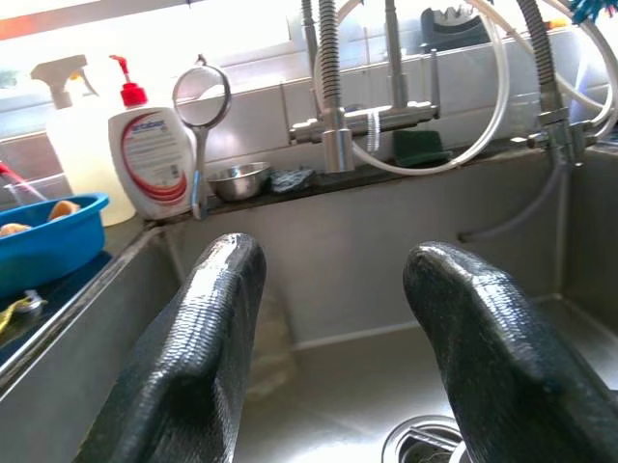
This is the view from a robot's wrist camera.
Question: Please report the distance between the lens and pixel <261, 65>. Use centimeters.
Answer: Close to 57.7 cm.

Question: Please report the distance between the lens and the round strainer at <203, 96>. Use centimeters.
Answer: Close to 49.3 cm.

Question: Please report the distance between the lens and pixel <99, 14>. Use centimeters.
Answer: Close to 48.5 cm.

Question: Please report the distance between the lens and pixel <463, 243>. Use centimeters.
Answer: Close to 52.9 cm.

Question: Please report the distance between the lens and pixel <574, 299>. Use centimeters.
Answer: Close to 52.9 cm.

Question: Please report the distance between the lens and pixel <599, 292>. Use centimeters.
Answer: Close to 48.1 cm.

